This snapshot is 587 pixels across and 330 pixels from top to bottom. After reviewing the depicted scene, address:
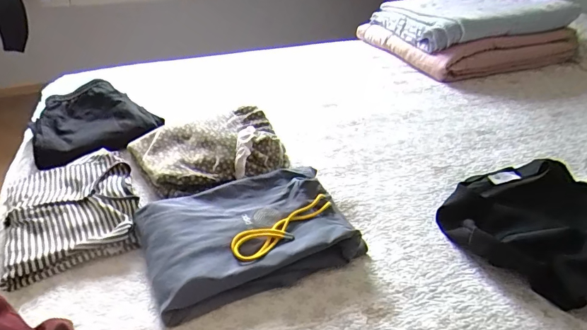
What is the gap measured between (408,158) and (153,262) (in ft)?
1.948

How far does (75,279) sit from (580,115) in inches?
52.50

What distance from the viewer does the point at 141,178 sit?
2.767 feet

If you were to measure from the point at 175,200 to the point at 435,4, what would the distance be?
1319 millimetres

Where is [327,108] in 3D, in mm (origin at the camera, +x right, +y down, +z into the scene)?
(97, -162, 1176)

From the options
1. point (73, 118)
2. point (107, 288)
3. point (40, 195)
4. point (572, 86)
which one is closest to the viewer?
point (107, 288)

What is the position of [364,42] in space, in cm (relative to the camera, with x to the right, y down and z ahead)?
(28.3, -48.9, 163.1)

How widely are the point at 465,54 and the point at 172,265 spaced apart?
1.184 metres

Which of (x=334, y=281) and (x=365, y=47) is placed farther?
(x=365, y=47)

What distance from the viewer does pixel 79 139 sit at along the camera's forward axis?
0.913 metres

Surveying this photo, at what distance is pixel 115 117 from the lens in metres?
0.981

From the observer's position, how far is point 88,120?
3.265 ft

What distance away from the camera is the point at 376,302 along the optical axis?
0.592 m

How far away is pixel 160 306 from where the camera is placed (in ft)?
1.838

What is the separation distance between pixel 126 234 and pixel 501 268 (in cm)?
60.0

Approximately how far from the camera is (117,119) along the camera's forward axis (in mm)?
972

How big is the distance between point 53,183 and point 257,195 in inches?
16.05

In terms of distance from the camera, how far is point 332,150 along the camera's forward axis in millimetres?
944

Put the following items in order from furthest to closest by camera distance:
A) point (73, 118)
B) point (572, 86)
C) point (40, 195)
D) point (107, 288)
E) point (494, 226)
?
point (572, 86), point (73, 118), point (40, 195), point (494, 226), point (107, 288)

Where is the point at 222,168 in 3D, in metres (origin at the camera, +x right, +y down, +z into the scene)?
(-0.139, 0.006, 0.803)

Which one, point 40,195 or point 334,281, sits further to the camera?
point 40,195

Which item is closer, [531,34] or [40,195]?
[40,195]

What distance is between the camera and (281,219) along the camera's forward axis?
2.225ft
